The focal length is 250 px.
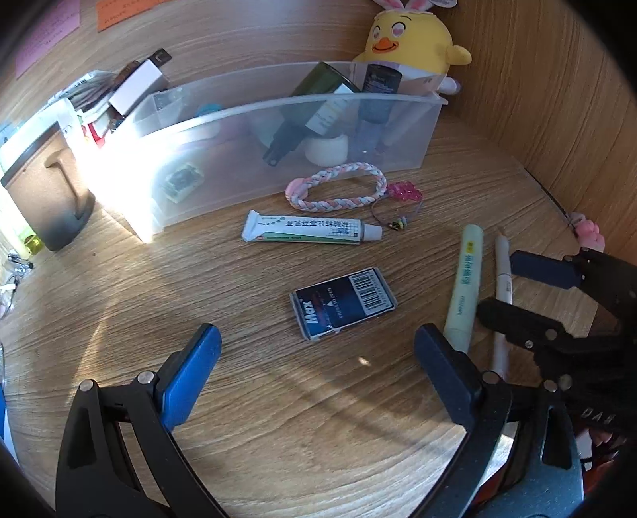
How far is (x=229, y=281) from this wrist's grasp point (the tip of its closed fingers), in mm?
56

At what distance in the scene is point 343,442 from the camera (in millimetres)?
87

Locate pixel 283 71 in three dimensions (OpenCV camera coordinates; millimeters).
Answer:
(-40, -212, 217)

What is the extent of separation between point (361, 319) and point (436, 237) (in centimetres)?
8.7

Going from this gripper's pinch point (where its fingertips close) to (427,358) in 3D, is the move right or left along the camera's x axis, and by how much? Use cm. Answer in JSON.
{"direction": "right", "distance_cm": 4.8}

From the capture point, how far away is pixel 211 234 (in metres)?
0.16

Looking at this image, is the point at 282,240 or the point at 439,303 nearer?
the point at 439,303

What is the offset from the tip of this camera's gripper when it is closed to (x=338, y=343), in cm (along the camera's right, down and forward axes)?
(1.0, 0.8, -1.4)

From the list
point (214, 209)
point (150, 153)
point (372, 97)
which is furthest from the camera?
point (214, 209)

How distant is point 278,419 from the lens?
93 mm

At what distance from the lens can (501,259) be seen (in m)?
0.14

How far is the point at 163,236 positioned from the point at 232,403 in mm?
130

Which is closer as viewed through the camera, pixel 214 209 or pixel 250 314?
pixel 250 314

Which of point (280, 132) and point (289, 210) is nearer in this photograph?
point (280, 132)

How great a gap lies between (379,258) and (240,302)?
0.282 feet

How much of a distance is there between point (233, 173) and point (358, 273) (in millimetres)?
103

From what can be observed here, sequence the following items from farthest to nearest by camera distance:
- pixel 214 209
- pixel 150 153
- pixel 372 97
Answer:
pixel 214 209, pixel 372 97, pixel 150 153

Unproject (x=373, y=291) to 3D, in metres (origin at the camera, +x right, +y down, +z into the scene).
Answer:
(0.029, 0.018, 0.126)

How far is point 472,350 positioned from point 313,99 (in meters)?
0.17

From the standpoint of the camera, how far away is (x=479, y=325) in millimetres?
118

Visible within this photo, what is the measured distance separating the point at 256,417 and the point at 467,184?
25.1 cm

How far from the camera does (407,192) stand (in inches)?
6.95

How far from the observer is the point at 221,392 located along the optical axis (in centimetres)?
9.9

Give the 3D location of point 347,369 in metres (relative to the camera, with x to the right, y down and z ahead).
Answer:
(0.014, 0.053, 0.108)

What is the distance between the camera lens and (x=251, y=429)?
3.51 inches

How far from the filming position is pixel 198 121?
0.11 meters

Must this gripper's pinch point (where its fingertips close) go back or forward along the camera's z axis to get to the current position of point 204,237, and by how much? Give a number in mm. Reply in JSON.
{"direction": "forward", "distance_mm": 26}
